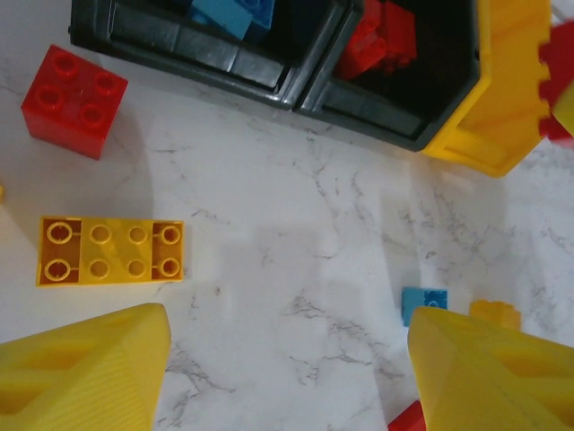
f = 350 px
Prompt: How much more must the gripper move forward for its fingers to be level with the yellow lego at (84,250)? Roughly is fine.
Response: 6 centimeters

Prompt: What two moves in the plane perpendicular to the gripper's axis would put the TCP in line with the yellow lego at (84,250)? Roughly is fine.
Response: 9 centimeters left and 2 centimeters down

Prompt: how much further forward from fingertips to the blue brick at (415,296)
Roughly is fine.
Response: 14 centimeters

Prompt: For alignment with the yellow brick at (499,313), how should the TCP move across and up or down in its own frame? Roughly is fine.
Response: 19 centimeters right and 16 centimeters down

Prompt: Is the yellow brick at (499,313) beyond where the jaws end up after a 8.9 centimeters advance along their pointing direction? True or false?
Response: true

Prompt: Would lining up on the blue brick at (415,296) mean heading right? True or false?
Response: true

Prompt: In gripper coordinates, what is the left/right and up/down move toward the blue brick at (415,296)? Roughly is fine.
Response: 10 centimeters right and 12 centimeters down

